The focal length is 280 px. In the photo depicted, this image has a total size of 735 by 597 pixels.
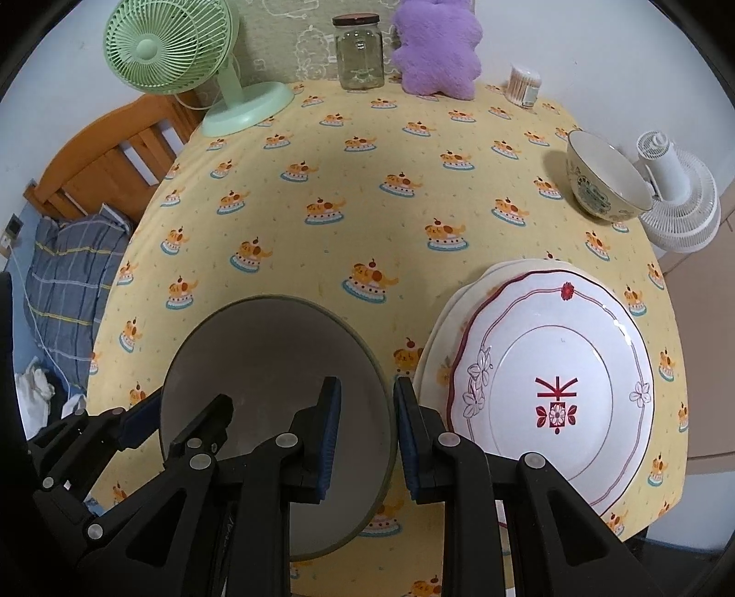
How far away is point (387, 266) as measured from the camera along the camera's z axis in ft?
0.757

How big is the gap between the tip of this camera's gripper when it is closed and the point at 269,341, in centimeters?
5.7

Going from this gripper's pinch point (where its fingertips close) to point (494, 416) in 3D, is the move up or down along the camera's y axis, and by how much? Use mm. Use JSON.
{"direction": "down", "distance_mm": 27}

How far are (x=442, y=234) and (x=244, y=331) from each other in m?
0.185

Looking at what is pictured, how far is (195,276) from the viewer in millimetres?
243

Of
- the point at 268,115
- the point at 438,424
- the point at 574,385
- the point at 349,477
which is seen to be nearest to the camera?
the point at 438,424

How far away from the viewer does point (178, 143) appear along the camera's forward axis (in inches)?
19.16

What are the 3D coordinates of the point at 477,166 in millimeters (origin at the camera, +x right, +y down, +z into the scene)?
(128, -170, 274)

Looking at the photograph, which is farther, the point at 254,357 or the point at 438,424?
the point at 254,357

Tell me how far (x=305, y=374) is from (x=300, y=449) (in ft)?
0.228

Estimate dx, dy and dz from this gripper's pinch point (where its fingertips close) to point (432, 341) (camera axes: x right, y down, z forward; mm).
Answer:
(40, -20, 40)

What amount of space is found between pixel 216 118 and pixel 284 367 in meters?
0.456

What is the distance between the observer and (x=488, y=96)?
345 mm

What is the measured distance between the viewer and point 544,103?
0.348 metres

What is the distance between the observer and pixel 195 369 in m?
0.132

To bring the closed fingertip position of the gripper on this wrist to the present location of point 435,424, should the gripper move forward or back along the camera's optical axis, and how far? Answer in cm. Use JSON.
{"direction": "back", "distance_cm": 4.1}

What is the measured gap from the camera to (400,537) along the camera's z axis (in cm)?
15.3

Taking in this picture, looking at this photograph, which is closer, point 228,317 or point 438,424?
point 438,424

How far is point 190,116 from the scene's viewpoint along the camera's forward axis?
40.7cm

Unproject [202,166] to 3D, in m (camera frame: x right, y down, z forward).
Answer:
(-0.230, -0.210, 0.311)

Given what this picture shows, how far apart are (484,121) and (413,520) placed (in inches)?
18.47

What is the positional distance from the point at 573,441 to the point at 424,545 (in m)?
0.129

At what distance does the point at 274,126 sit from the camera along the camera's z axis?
0.330 m

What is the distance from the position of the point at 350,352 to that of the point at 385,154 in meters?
0.258

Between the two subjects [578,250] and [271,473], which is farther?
[578,250]

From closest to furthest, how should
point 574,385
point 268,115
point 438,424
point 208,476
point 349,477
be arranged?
point 208,476
point 438,424
point 349,477
point 574,385
point 268,115

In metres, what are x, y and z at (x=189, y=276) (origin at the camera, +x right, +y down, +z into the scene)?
(-0.177, -0.038, 0.244)
